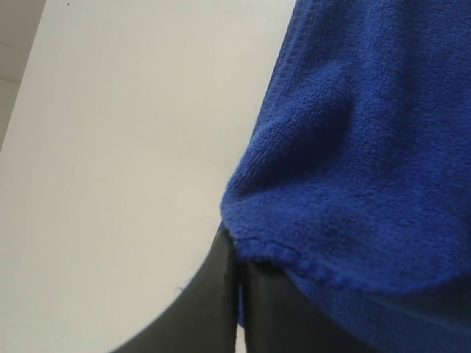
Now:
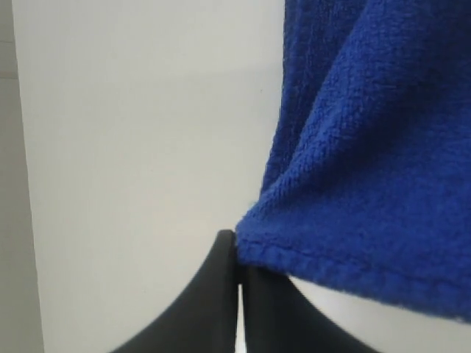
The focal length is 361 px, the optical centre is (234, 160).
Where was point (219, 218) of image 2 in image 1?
[142, 293]
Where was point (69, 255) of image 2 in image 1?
out of view
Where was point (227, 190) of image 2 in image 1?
[155, 274]
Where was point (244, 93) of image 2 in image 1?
[190, 209]
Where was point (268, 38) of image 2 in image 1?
[218, 181]
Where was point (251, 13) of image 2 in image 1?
[212, 158]
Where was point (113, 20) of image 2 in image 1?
[111, 107]
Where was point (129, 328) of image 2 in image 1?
out of view
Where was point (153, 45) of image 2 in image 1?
[136, 141]
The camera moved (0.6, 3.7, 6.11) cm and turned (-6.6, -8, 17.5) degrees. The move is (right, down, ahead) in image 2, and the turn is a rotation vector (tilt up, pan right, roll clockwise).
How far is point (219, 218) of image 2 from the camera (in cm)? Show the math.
Same point in image 1: (142, 293)
Lens distortion: small
With the camera's turn undone = (142, 293) rotated by (6.6, 8, -17.5) degrees = (231, 259)
Shift in y = 259 - 218 = 41 px
Pixels from centre = 259 - 160 = 99 px
Depth = (focal length * move down - pixels from centre * move ahead) / shift = (361 * 3.7 - 99 * 6.11) / 41 = (1335.7 - 604.89) / 41 = 730.81 / 41 = 17.8 cm
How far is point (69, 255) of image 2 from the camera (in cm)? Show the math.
Same point in image 1: out of view, so can't triangulate
Depth ~ 29.5 cm
